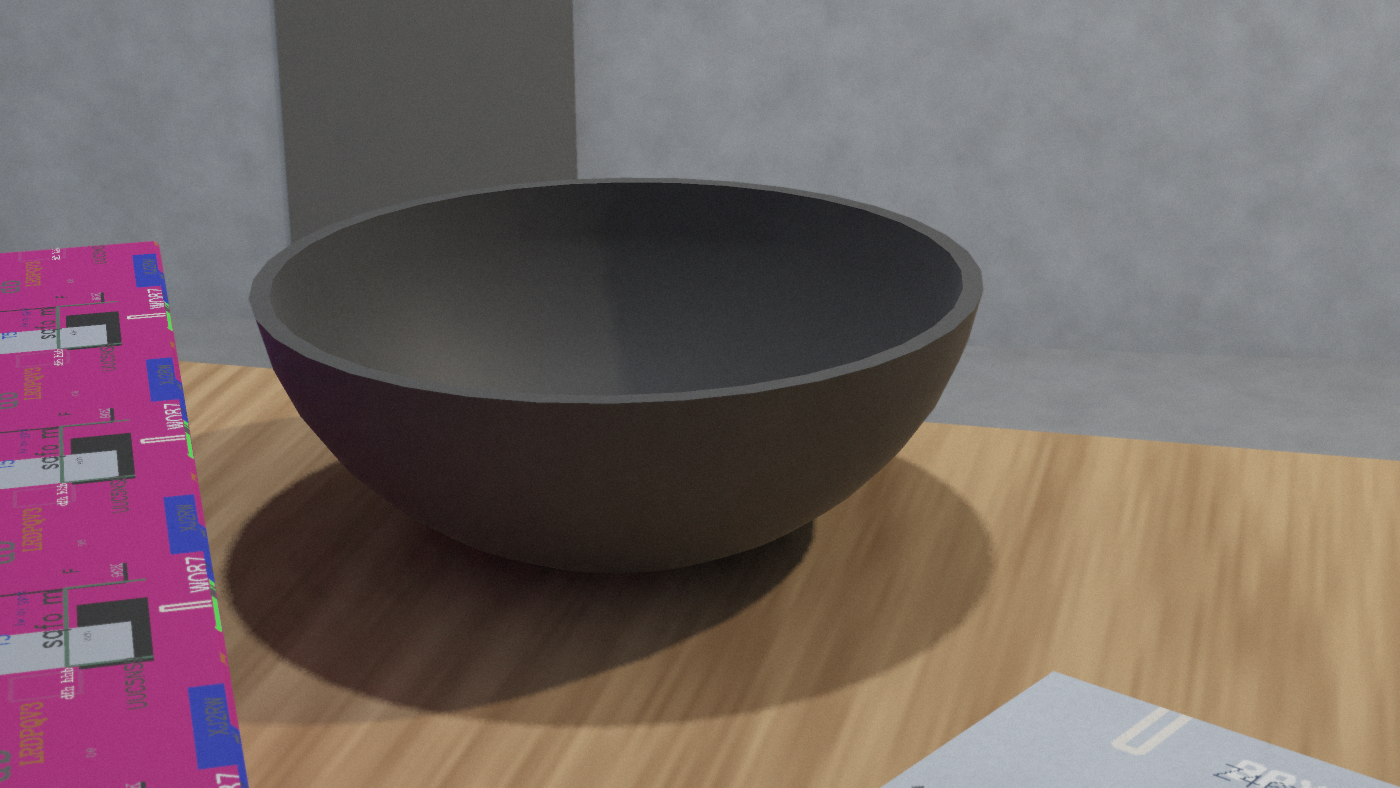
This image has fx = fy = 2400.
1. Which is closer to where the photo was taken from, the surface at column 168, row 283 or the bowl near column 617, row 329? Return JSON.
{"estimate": "bowl near column 617, row 329"}
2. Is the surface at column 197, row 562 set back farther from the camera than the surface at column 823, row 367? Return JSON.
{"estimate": false}
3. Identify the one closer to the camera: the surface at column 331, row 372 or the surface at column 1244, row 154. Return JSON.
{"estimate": "surface at column 331, row 372"}
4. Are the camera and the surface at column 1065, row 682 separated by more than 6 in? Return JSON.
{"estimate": true}
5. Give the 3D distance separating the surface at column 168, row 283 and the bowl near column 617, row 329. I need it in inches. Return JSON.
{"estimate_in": 100.4}
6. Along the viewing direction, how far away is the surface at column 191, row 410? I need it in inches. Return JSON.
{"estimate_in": 16.5}
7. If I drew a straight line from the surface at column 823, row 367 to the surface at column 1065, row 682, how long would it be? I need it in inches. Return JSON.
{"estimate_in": 6.0}
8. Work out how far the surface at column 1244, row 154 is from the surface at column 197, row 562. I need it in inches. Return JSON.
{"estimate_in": 97.6}
